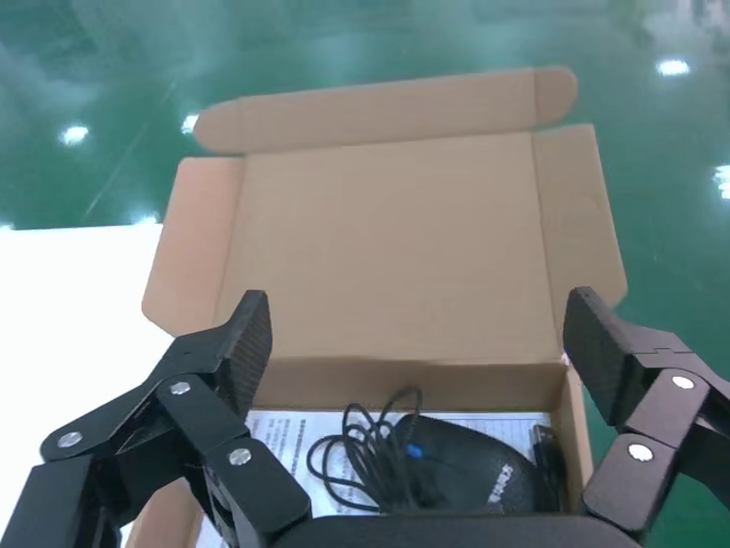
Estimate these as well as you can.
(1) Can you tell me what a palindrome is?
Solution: A palindrome is a word or phrase that reads the same forwards and backwards, such as 'level'.
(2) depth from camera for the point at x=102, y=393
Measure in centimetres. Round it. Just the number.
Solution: 40
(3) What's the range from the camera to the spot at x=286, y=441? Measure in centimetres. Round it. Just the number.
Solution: 34
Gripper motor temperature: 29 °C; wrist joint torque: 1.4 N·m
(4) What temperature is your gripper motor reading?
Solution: Your gripper motor is reading 29 °C.
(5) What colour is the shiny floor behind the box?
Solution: The shiny floor is green.
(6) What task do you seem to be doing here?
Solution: Packing or unpacking a box
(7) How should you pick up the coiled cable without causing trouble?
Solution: Grip the whole bundle gently and lift slowly so it doesn't snag or pull on what's attached to it.
